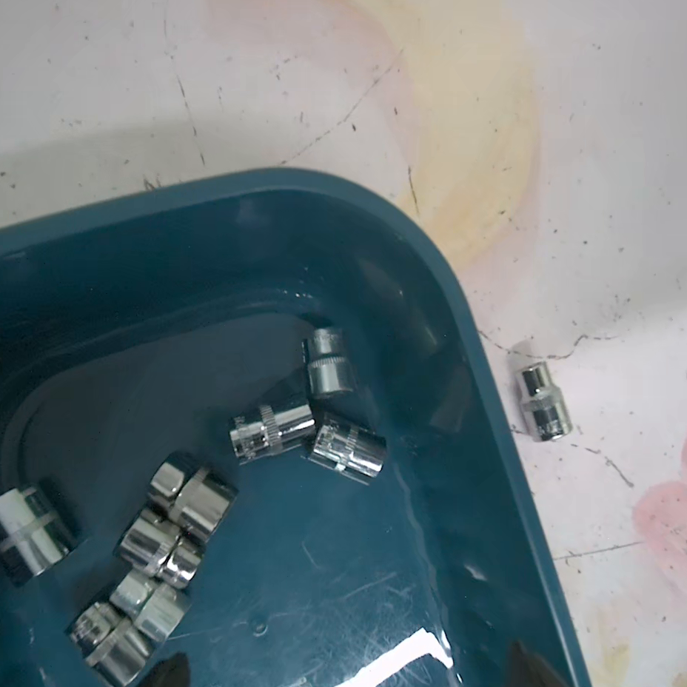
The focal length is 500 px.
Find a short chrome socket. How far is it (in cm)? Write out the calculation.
Position in the image: (25, 525)
Endpoints: (2, 494), (47, 568)
Apparent size = √((47 − 2)² + (568 − 494)²) = 87 px
Real size ≈ 2.5 cm
Depth = focal length × real size / apparent size = 500 × 2.5 / 87 = 14.4 cm
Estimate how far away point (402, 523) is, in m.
0.196
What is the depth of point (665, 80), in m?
0.243
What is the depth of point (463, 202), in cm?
21.4
